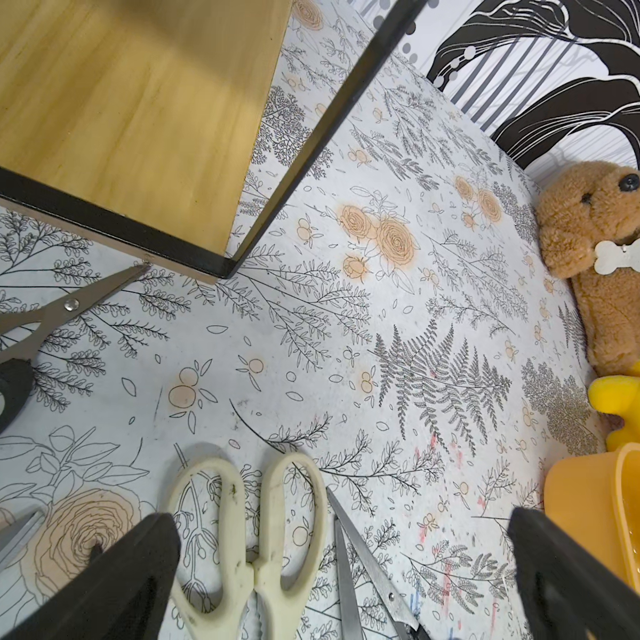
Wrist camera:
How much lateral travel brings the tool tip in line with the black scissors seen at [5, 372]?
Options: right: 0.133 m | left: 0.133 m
left: 0.133 m
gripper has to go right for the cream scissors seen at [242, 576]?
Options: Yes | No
No
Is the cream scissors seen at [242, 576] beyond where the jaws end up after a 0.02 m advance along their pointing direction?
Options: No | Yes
Yes
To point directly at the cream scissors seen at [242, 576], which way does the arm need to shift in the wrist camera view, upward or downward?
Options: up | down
down
